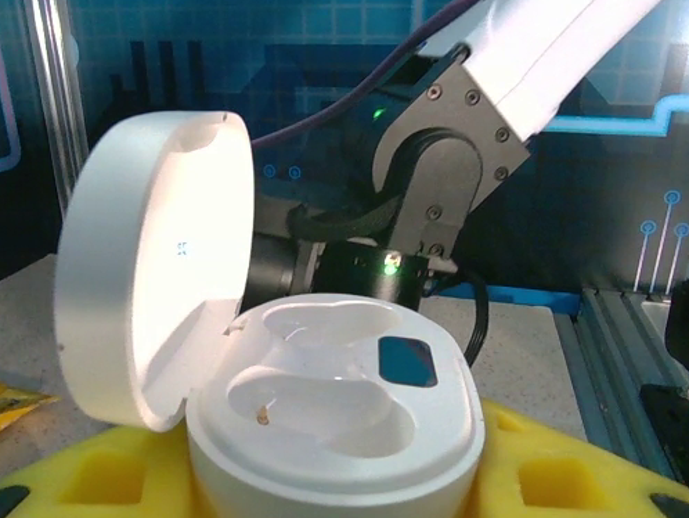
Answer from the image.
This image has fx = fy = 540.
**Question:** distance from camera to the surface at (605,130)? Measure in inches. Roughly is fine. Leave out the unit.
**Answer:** 24

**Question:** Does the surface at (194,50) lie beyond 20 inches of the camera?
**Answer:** yes

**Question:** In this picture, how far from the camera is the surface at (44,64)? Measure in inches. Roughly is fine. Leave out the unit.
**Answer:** 28

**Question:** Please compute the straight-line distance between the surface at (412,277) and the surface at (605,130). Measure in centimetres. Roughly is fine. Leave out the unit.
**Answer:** 48

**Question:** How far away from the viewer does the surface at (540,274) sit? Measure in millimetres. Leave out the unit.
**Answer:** 701

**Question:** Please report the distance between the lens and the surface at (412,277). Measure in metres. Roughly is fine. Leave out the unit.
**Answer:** 0.26

